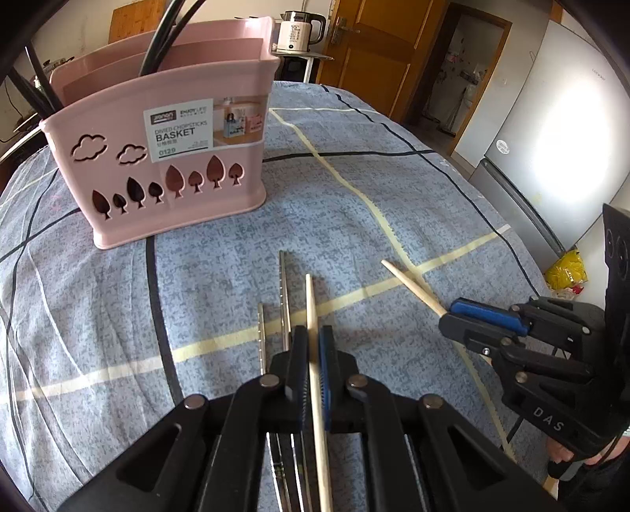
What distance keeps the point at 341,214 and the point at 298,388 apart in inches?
5.45

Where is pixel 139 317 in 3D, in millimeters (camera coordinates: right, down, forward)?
(-98, 27, 111)

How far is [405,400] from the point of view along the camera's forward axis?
7.2 centimetres

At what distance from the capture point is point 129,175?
10.7 centimetres

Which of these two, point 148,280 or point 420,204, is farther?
point 420,204

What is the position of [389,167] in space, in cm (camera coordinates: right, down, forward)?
(8.9, -11.7, 24.7)

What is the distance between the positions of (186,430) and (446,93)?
13.069 feet

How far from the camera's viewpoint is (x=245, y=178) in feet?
0.504

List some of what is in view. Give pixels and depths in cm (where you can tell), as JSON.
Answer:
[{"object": "pink chopstick basket", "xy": [165, 157], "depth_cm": 11.1}, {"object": "wooden chopstick", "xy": [310, 307], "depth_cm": 13.3}, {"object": "wooden door", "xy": [377, 51]}, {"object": "fridge", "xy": [558, 130]}]

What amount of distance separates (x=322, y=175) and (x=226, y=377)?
18.3 cm

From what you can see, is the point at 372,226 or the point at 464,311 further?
the point at 372,226

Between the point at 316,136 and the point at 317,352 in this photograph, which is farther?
the point at 316,136

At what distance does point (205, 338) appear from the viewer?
4.53 inches

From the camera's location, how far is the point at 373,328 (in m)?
0.136

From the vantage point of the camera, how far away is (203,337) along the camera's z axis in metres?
0.115

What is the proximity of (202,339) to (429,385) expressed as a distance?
0.433ft

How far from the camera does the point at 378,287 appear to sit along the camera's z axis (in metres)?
0.153

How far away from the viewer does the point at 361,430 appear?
0.064m
